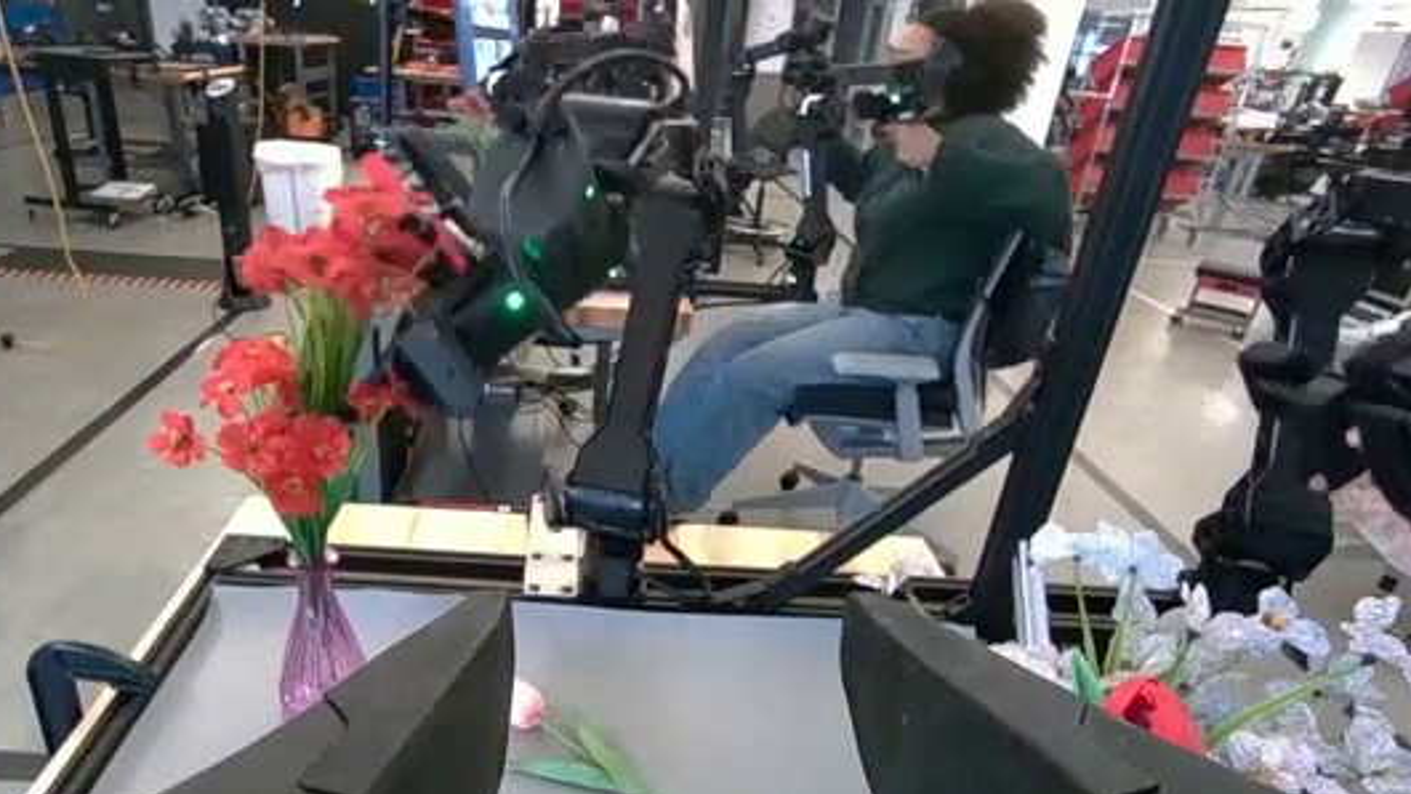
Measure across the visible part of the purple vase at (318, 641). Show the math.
True size ≈ 5.3 cm
Edges: (289, 637), (360, 648)
Size in the image = √((360 - 289)² + (648 - 637)²) = 72 px
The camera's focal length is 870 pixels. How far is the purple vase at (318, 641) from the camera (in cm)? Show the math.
Distance = focal length × true size / size in the image = 870 × 5.3 / 72 = 64.0 cm
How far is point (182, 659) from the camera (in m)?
0.71
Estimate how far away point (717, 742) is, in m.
0.66
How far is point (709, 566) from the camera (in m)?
0.87
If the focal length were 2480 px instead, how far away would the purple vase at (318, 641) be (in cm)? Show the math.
Distance = focal length × true size / size in the image = 2480 × 5.3 / 72 = 182.6 cm
